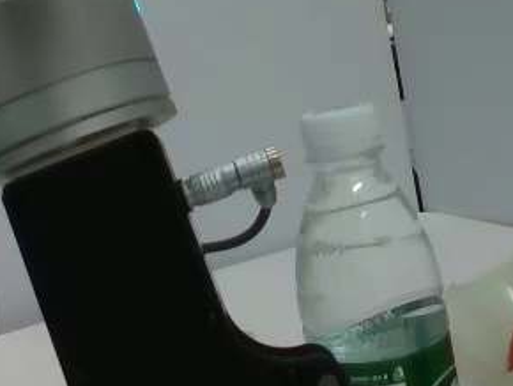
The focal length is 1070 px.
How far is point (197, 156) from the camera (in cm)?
94.7
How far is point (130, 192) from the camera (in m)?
0.304
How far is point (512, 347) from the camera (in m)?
0.522
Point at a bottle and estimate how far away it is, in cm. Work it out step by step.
Pixel: (370, 287)
Endpoints: (299, 301), (439, 277)
Size in pixels = √((439 - 299)² + (301 - 277)²) = 142 px
Real size ≈ 5.2 cm
Depth = focal length · real size / size in pixels = 1070 · 5.2 / 142 = 39.2 cm
